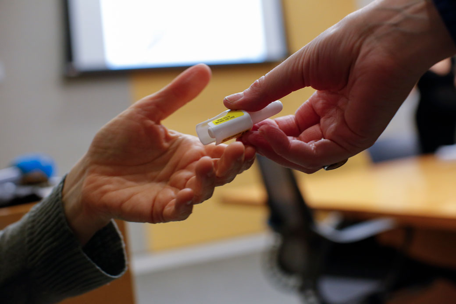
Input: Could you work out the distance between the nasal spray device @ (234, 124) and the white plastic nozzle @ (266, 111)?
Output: 3.1 cm.
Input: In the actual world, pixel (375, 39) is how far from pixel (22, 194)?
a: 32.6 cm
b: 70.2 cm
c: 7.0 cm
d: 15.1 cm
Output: a: 32.6 cm
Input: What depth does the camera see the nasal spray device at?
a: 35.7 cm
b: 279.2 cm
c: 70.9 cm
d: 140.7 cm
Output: a: 35.7 cm
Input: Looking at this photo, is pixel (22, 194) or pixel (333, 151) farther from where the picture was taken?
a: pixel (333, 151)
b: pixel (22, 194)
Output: b: pixel (22, 194)
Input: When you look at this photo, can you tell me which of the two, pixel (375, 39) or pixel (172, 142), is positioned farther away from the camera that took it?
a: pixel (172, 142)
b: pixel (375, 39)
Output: a: pixel (172, 142)
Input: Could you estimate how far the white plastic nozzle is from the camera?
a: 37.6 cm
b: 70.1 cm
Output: a: 37.6 cm
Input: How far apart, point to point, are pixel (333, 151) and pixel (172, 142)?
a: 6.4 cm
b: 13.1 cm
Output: b: 13.1 cm
